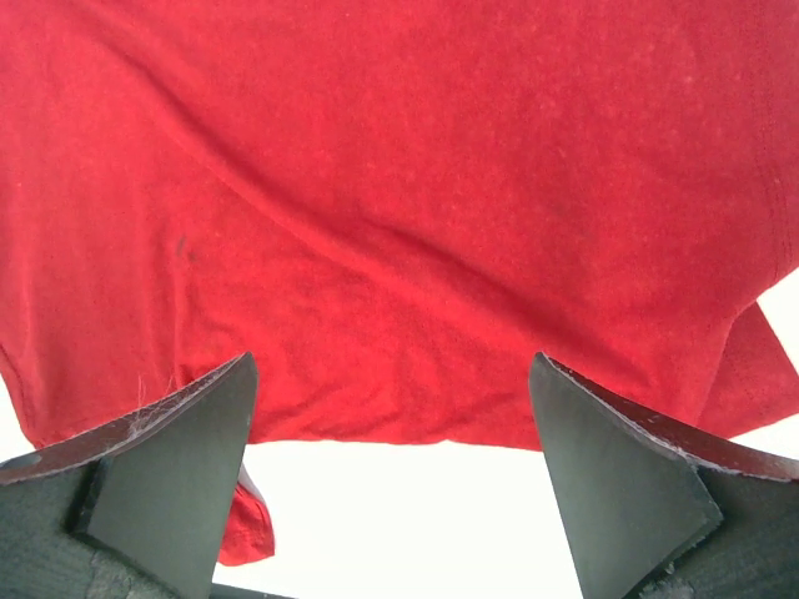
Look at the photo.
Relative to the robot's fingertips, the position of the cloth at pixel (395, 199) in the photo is higher.
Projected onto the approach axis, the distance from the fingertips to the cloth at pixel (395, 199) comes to 17.4 centimetres.
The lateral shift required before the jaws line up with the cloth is 0.2 centimetres right.
